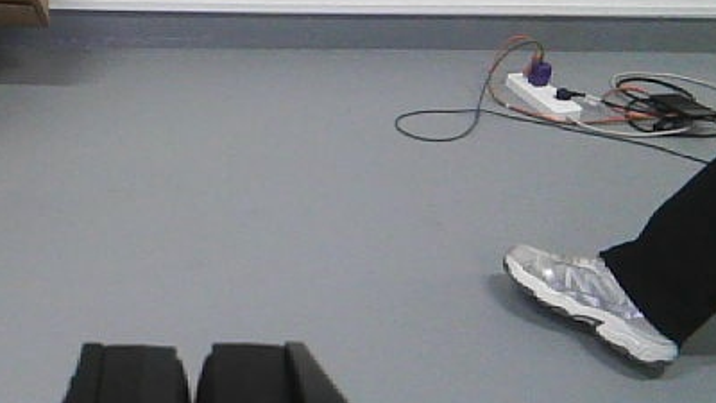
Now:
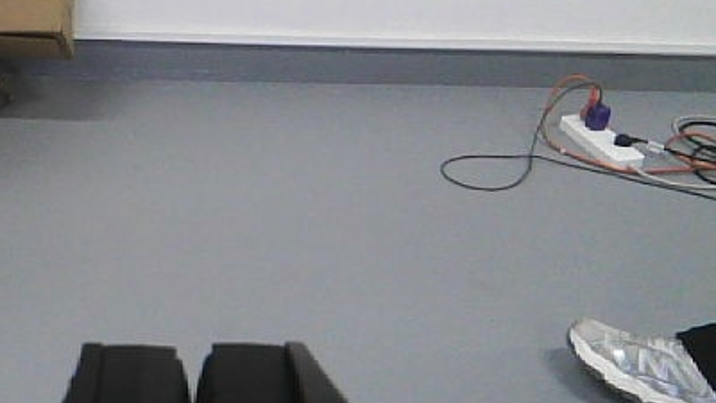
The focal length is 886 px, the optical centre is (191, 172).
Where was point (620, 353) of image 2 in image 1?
[549, 272]
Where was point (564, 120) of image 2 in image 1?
[510, 78]
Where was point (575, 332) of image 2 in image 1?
[510, 256]
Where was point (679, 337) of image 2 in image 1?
[601, 255]
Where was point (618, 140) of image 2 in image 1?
[558, 94]
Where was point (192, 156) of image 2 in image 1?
[163, 115]
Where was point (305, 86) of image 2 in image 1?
[269, 52]
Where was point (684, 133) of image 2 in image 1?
[620, 88]
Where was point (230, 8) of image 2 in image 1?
out of view
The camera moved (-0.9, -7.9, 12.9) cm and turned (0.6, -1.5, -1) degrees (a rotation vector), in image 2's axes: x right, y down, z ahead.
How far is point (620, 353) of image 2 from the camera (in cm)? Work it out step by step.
Same point in image 1: (549, 272)
Lens distortion: small
Without the rotation = (549, 272) rotated by (-0.6, 1.5, 1) degrees = (575, 289)
Parallax in y = 289 − 353 = -64 px
Pixels from centre = 289 − 172 = 117 px
Depth = (focal length × move down − pixels from centre × move ahead) ÷ parallax = (886 × (-7.9) − 117 × 12.9) ÷ (-64) = (-6999.4 − 1509.3) ÷ (-64) = -8508.7 ÷ (-64) = 132.9 cm
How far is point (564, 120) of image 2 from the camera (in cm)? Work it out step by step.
Same point in image 1: (510, 78)
Lens distortion: small
Without the rotation = (510, 78) rotated by (-0.6, 1.5, 1) degrees = (538, 92)
Parallax in y = 92 − 120 = -28 px
Pixels from centre = 92 − 172 = -80 px
Depth = (focal length × move down − pixels from centre × move ahead) ÷ parallax = (886 × (-7.9) − (-80) × 12.9) ÷ (-28) = (-6999.4 − (-1032)) ÷ (-28) = -5967.4 ÷ (-28) = 213.1 cm
